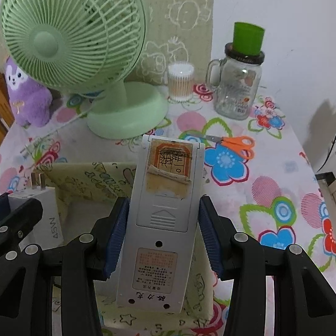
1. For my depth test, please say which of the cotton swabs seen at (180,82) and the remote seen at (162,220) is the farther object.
cotton swabs
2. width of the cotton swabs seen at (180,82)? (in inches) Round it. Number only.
2
